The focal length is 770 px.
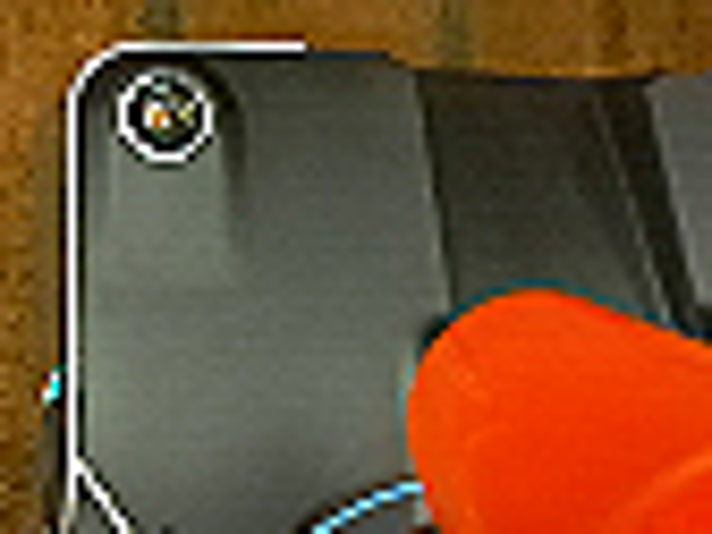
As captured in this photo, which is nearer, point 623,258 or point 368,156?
point 368,156

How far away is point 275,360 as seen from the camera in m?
0.443

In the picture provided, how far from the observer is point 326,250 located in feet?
1.528

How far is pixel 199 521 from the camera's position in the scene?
1.346ft

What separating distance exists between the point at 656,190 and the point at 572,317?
1.366 feet

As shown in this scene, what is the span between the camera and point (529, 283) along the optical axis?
0.520 m

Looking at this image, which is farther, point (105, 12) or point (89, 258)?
point (105, 12)

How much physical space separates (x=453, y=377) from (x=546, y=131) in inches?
16.26

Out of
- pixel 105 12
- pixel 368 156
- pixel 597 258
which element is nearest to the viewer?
pixel 368 156

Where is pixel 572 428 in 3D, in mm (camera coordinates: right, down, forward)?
(36, 27, 131)

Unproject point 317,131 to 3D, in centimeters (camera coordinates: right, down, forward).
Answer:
(-2.4, -8.5, 47.8)

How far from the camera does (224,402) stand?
42.9cm

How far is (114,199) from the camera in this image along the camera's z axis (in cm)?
43.0

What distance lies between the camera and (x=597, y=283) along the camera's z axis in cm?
53.4

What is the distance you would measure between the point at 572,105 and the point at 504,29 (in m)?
0.351

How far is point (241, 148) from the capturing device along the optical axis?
18.11 inches

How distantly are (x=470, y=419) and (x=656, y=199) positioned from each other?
453 mm

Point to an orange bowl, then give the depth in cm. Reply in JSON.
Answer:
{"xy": [673, 470], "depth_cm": 10.9}
